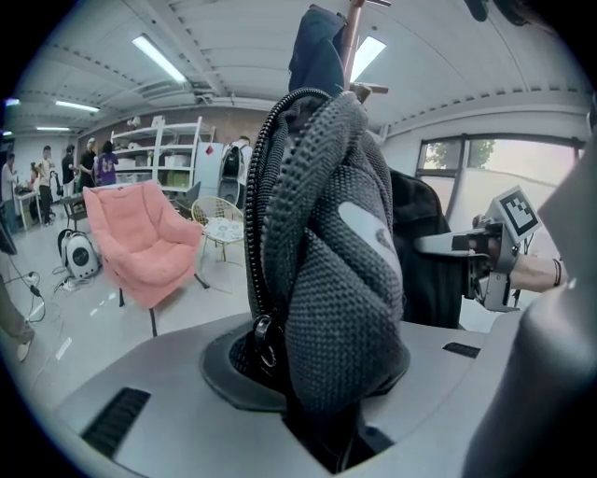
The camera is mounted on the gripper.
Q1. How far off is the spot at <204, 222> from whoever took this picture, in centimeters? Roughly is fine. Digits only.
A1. 113

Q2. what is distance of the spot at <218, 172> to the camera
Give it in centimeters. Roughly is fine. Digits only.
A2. 221

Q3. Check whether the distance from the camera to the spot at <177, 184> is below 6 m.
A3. Yes.

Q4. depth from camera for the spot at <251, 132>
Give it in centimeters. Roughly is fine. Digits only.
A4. 250

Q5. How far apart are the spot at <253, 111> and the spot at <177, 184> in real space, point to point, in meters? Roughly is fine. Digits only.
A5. 2.21

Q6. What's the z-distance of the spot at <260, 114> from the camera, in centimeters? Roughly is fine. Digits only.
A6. 237

